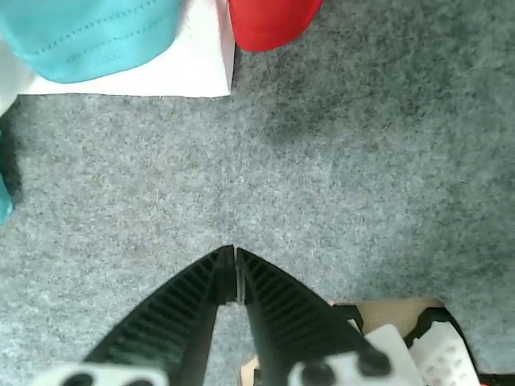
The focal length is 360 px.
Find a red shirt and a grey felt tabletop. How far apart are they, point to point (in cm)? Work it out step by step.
Red shirt: at (269, 20), depth ≈ 13.7 cm
Grey felt tabletop: at (362, 160), depth ≈ 17.4 cm
Offset across the image ≈ 6.7 cm
Depth offset = 17.4 - 13.7 = 3.7 cm
Distance = sqrt(offset across the image^2 + depth offset^2) = sqrt(6.7^2 + 3.7^2) = 7.7 cm
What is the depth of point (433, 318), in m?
0.210
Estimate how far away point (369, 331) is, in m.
0.218
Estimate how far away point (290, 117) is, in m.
0.166
